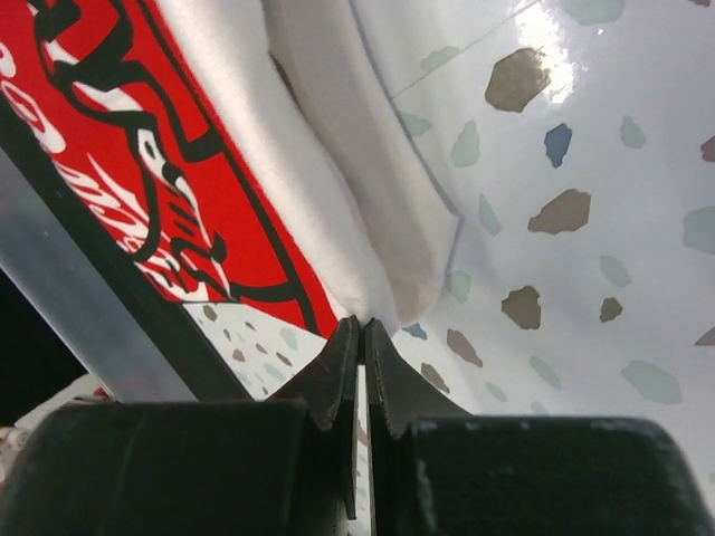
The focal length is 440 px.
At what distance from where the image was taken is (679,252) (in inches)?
4.62

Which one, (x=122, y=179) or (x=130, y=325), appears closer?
(x=122, y=179)

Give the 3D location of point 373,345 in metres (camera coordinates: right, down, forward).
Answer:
(0.002, 0.018, 0.114)

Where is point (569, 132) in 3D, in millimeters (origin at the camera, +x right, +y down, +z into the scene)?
(54, -38, 117)

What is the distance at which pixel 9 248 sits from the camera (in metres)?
0.582

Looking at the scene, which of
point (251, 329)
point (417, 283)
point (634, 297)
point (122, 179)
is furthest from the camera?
point (251, 329)

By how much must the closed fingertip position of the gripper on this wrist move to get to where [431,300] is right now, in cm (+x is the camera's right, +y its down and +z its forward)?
(2.8, -0.7, 2.9)

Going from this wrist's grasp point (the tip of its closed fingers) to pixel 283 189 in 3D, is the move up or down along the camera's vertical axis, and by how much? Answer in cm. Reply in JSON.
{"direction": "up", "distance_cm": 4.2}

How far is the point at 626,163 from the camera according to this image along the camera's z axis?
113 mm

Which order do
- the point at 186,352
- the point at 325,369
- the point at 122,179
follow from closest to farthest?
the point at 325,369
the point at 122,179
the point at 186,352

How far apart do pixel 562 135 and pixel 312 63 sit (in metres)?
0.087

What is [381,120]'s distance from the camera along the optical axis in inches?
5.79

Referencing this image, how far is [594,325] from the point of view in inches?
5.70

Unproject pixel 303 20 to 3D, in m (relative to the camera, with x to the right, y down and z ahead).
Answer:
(-0.021, -0.085, 0.145)

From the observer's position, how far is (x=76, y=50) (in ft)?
0.491

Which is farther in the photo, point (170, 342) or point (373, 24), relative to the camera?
point (170, 342)

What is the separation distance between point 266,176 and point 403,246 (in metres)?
0.067

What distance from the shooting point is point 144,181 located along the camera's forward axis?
19.8cm

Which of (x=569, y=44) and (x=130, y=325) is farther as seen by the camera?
(x=130, y=325)

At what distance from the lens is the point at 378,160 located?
15.7 centimetres

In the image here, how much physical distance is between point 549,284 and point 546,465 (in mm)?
125

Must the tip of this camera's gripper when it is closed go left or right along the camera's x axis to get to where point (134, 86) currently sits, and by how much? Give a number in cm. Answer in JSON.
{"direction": "left", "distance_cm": 7.9}

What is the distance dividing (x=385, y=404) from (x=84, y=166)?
0.204 m

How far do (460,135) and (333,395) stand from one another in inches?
3.61

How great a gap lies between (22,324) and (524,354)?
931 millimetres

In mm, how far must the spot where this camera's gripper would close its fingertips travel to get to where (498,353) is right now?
63

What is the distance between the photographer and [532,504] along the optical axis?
29 millimetres
